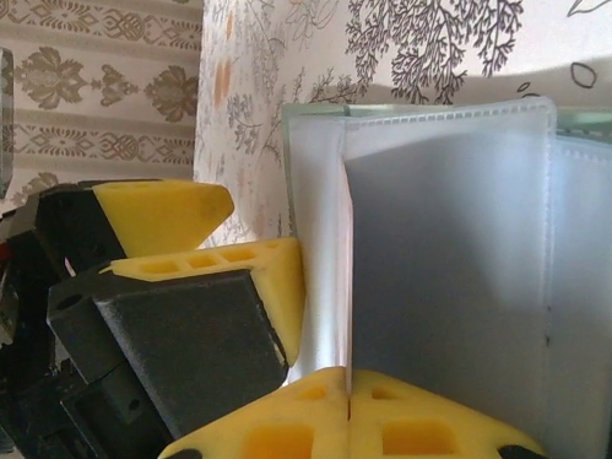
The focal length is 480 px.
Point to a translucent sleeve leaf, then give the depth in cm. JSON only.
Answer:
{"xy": [450, 285], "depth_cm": 9.1}

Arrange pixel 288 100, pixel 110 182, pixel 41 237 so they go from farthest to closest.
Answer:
1. pixel 110 182
2. pixel 288 100
3. pixel 41 237

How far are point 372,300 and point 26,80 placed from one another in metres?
0.57

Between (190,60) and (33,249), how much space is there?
478 mm

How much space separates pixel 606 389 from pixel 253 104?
244 millimetres

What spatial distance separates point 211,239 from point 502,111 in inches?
13.92

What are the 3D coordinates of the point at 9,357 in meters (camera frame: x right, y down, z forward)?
(-0.081, 0.035, 0.138)

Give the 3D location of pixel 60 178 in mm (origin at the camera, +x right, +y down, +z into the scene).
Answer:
(-286, -60, 579)

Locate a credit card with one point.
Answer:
(346, 271)

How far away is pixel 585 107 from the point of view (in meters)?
0.07

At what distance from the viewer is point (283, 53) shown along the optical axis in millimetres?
219

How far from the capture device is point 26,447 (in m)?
0.13

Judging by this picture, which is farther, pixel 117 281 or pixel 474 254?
pixel 117 281

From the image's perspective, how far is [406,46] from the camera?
0.12m

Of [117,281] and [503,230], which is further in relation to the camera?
[117,281]

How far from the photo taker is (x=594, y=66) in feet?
0.22

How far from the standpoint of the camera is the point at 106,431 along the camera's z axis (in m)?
0.12

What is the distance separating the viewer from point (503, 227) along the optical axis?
0.07 metres

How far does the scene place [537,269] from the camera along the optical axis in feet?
0.23
